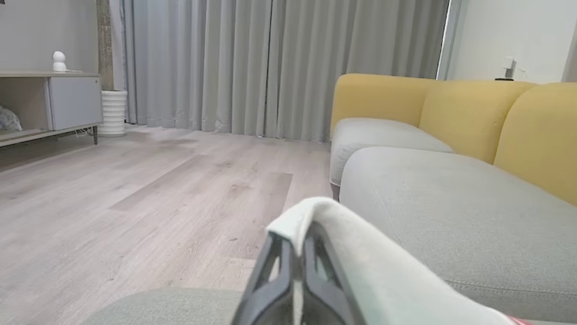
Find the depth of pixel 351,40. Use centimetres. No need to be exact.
It's roughly 354 cm from the lens.
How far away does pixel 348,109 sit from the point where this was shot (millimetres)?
Estimated at 2978 mm.
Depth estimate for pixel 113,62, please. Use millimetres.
That's 3399 mm.
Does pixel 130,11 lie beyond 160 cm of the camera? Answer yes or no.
yes
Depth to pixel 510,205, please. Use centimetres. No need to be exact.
Looks like 80 cm.
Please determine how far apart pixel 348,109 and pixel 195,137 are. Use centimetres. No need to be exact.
I get 138 cm.
